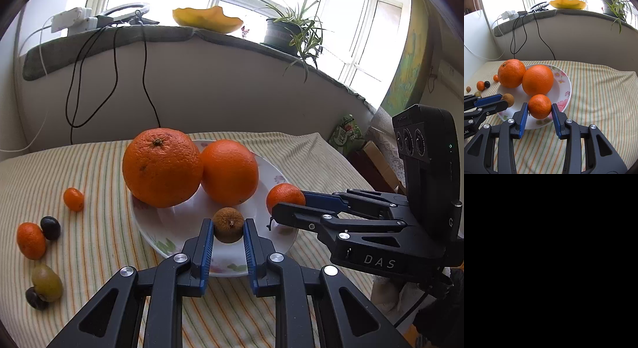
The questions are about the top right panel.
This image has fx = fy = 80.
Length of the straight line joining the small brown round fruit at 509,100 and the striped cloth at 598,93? Somewhere around 20.0 centimetres.
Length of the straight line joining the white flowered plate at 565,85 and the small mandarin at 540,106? Somewhere around 8.7 centimetres.
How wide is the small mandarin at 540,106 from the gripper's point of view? I'd say 3.3 centimetres.
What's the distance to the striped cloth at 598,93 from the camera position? Looks like 16.3 centimetres.
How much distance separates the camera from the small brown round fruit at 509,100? It's roughly 13.7 centimetres from the lens.
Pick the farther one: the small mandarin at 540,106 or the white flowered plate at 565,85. The farther one is the white flowered plate.
